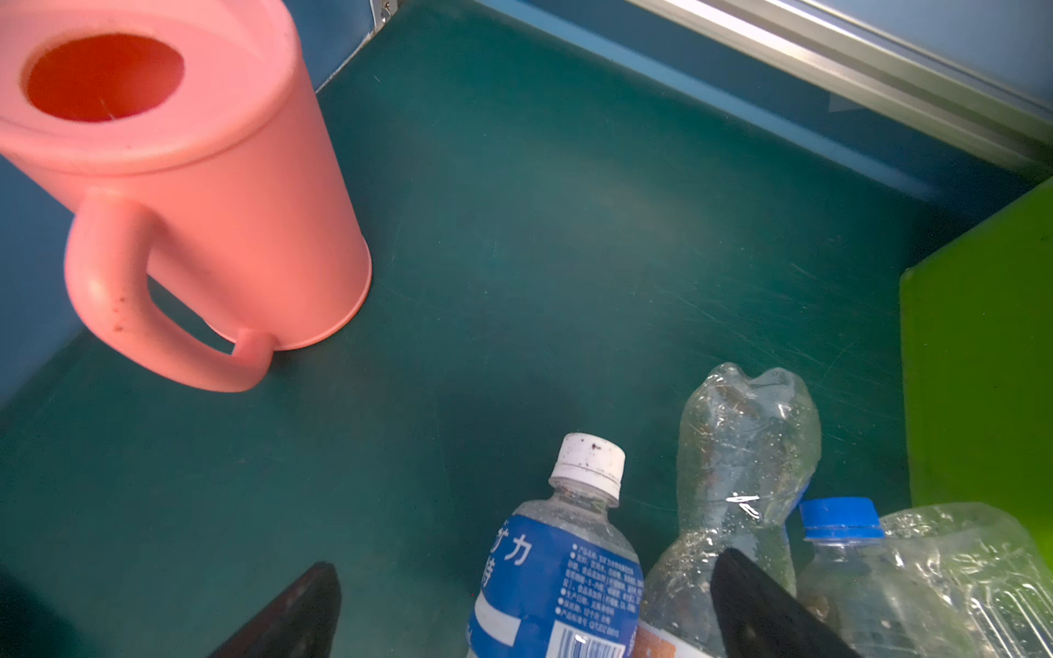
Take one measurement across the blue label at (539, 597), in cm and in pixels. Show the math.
Physical span ≈ 5.9 cm
Opposite edges: (481, 581), (636, 625)
Span in pixels = √((636 − 481)² + (625 − 581)²) = 161 px
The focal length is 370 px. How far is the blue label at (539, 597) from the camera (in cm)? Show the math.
Depth = focal length × physical span ÷ span in pixels = 370 × 5.9 ÷ 161 = 13.6 cm
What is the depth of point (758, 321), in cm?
25.1
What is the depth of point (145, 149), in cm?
9.9
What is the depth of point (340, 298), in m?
0.190
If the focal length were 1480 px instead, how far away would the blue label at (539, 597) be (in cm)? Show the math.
Depth = focal length × physical span ÷ span in pixels = 1480 × 5.9 ÷ 161 = 54.2 cm
